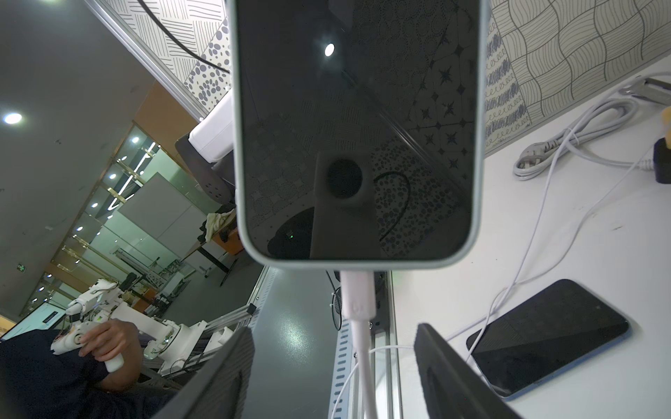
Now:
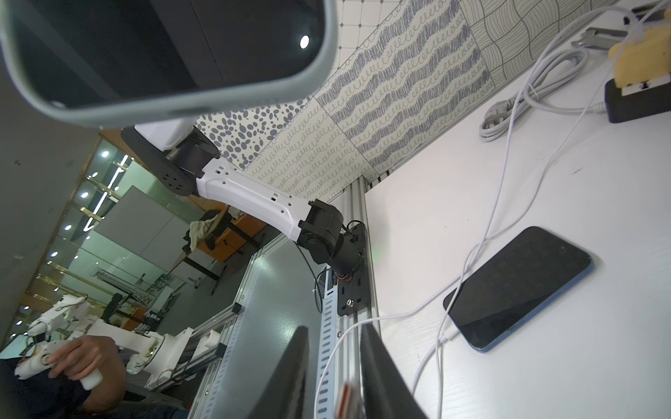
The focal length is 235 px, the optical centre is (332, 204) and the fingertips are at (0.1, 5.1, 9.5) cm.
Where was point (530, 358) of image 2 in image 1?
[557, 416]
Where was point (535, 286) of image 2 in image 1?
[565, 340]
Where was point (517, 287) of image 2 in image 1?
[544, 336]
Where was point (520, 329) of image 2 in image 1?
[547, 384]
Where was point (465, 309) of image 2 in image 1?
[489, 352]
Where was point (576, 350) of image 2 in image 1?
[608, 417]
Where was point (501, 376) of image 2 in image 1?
out of view
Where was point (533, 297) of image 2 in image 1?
[563, 352]
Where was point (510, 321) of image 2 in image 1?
[537, 374]
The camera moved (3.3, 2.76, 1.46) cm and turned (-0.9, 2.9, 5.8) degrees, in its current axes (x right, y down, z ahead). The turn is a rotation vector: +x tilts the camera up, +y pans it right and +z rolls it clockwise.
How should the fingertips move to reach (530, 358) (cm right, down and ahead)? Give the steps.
Match in image 1: (557, 416)
Lens distortion: small
Corrected for the turn = (557, 416) rotated by (0.9, -2.9, -5.8) degrees = (551, 378)
Disparity in x = 551 − 530 = 21 px
Pixels from centre = 551 − 332 = 219 px
Depth = (focal length × move right − pixels from centre × move ahead) / disparity = (235 × 3.3 − 219 × 1.46) / 21 = (775.5 − 319.74) / 21 = 455.76 / 21 = 21.7 cm
Right of the camera ≈ 18.4 cm
Down from the camera ≈ 13.3 cm
From the fingertips = (right, down, depth) − fingertips = (18.4, 13.3, 21.7) − (0.1, 5.1, 9.5) = (18.3, 8.2, 12.2) cm
If I closed now, would that point be between the fingertips? no
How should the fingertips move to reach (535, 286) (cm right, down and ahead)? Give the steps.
Match in image 1: (565, 340)
Lens distortion: small, but non-square pixels can throw off triangulation
Depth by eye ≈ 25.2 cm
Right of the camera ≈ 21.8 cm
Down from the camera ≈ 8.3 cm
From the fingertips = (right, down, depth) − fingertips = (21.8, 8.3, 25.2) − (0.1, 5.1, 9.5) = (21.7, 3.2, 15.7) cm
If I closed now, would that point be between the fingertips? no
